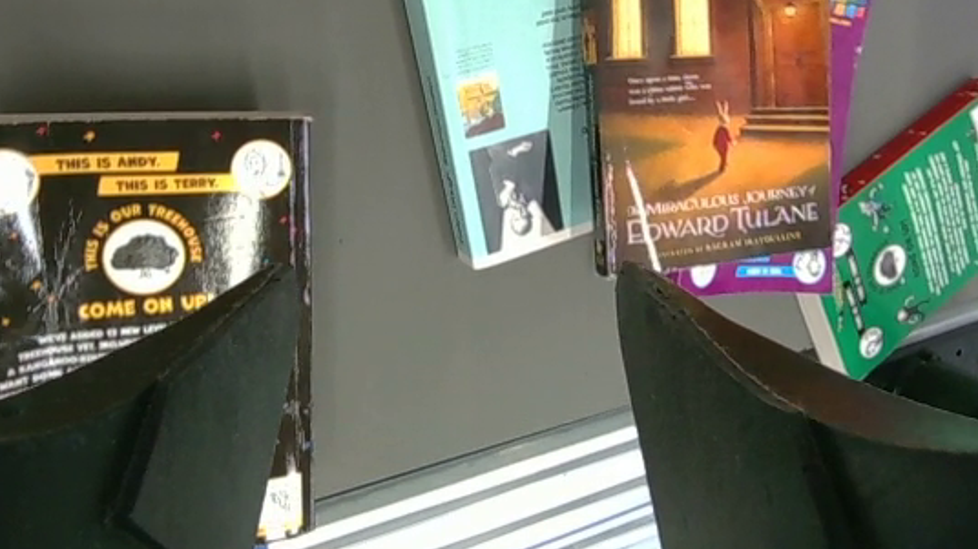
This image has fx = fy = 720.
Suppose the robot is aiming for the dark brown book located at 707,62 but is positioned above the black book located at 134,247 by mistake. To fix this, should it move right or left?
(A) left
(B) right
B
Which way must the camera pan, left or right, for the dark brown book located at 707,62 to arrive at the middle of the frame?
(A) left
(B) right
B
Hit the black book located at 134,247 sideways toward the nearest side edge of the frame. Which way is that, left or right?
(A) left
(B) right
A
